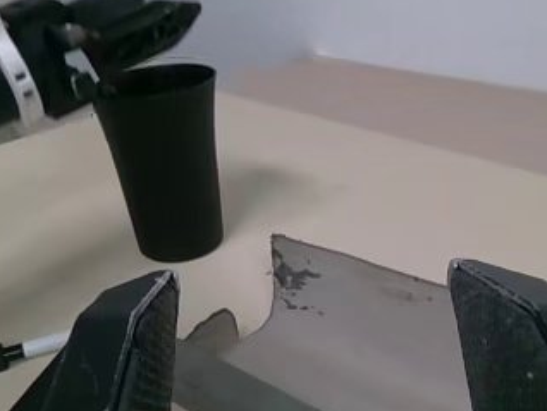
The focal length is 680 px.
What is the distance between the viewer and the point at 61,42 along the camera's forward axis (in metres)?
0.360

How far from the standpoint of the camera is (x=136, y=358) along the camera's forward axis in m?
0.071

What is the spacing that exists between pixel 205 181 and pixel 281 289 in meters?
0.107

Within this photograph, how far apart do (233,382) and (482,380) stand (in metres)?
0.221

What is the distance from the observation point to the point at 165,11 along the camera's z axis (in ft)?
1.295

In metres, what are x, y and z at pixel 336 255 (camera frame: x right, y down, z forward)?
(0.032, 0.026, 0.353)

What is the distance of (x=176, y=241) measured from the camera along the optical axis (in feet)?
1.474

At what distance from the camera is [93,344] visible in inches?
2.85

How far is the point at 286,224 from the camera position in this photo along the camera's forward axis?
1.618ft

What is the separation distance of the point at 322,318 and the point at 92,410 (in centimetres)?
30.1

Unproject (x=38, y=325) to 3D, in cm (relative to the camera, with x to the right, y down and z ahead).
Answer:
(-13.9, 7.1, 39.5)

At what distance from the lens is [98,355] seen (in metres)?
0.071

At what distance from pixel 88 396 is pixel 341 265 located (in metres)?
0.291

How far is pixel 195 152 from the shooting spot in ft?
1.419

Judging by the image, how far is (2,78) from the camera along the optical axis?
346 mm

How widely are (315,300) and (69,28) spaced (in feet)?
0.635

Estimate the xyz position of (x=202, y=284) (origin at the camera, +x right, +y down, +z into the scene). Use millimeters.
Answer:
(-45, 50, 426)
